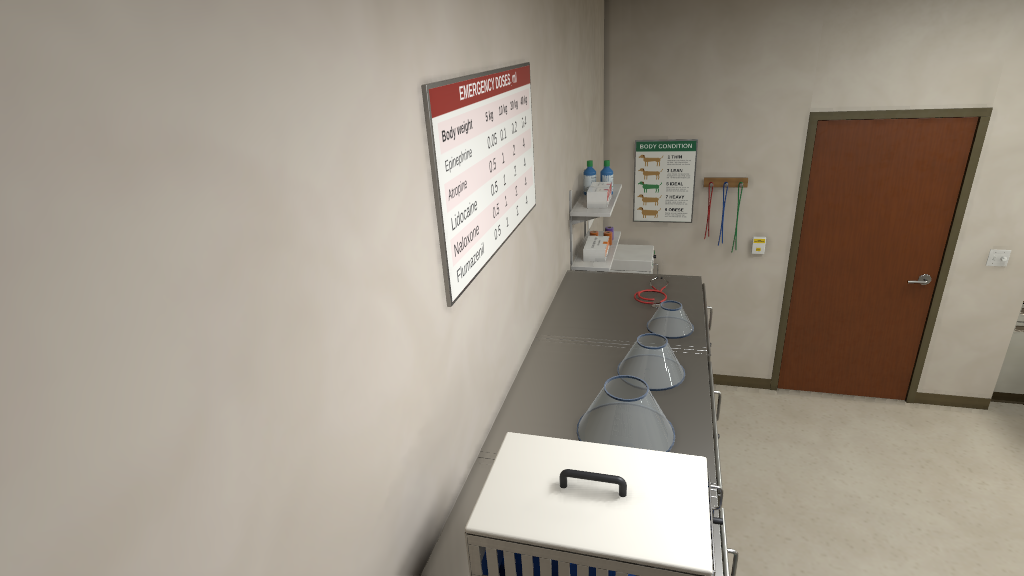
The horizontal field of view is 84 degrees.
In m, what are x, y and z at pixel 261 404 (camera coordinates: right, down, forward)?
(-0.342, 0.159, 0.775)

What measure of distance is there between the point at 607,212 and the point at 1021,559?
2959 millimetres

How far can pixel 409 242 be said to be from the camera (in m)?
1.186

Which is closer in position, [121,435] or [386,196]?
[121,435]

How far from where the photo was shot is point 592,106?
358.9 cm

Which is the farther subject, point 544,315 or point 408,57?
point 544,315

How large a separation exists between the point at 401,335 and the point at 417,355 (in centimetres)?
9.8

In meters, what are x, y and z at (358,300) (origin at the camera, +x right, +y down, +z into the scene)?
(-0.271, 0.022, 1.003)

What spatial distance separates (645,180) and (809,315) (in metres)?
1.634

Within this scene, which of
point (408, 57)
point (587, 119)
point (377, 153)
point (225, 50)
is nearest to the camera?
point (225, 50)

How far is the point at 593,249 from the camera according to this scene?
3074mm

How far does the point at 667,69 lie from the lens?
3.913 metres

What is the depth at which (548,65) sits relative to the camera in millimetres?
2338

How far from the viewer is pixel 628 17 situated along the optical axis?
3848 millimetres

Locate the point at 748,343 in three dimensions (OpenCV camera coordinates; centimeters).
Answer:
(189.9, 44.6, 455.6)

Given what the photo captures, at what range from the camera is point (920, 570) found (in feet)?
10.064

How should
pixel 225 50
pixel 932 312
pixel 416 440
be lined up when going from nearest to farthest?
1. pixel 225 50
2. pixel 416 440
3. pixel 932 312

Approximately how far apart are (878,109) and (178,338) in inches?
168.38

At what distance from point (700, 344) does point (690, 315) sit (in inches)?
9.97

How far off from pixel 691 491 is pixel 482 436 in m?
0.760

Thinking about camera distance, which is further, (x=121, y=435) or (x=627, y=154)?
(x=627, y=154)

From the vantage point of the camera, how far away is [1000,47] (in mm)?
3388

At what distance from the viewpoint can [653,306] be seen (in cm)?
253.9
